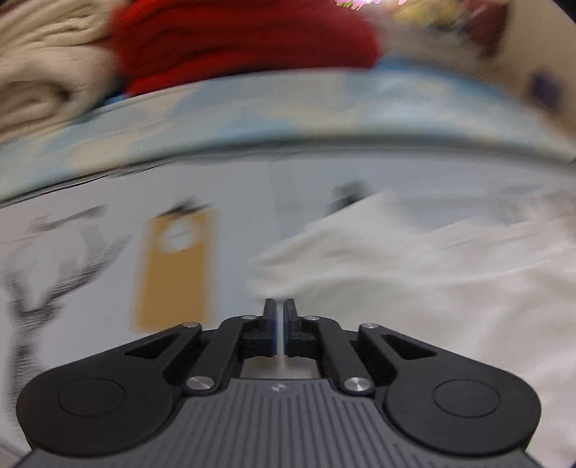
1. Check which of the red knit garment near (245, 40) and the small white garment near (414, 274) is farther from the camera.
The red knit garment.
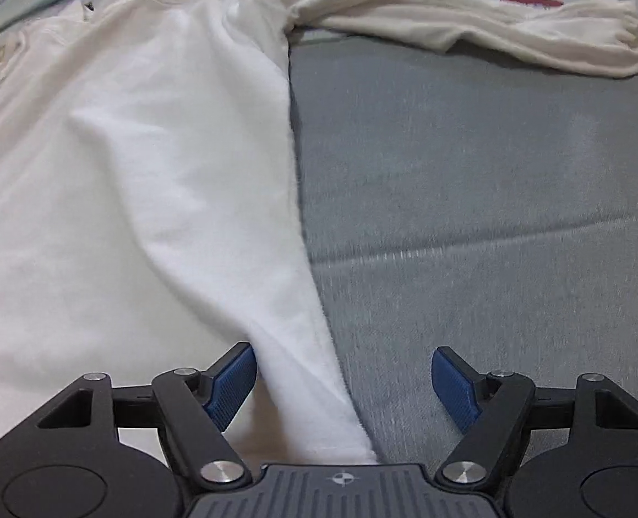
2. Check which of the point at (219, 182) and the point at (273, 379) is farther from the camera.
The point at (219, 182).
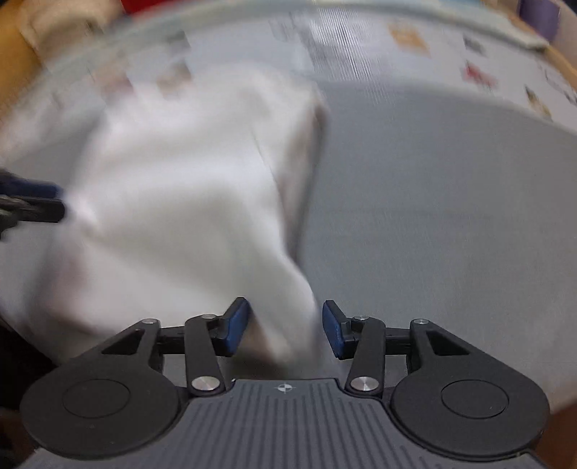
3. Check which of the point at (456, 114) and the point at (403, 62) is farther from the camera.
The point at (403, 62).
